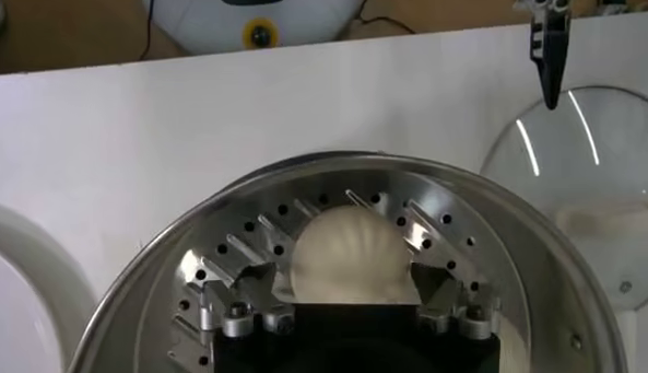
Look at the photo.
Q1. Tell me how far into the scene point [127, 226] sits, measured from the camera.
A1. 0.372 meters

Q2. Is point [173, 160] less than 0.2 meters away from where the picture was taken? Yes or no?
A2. No

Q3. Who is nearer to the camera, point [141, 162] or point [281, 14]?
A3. Point [141, 162]

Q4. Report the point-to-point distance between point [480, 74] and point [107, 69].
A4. 0.389 meters

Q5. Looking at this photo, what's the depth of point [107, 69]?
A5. 0.354 meters

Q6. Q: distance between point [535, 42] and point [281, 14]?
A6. 0.721 meters

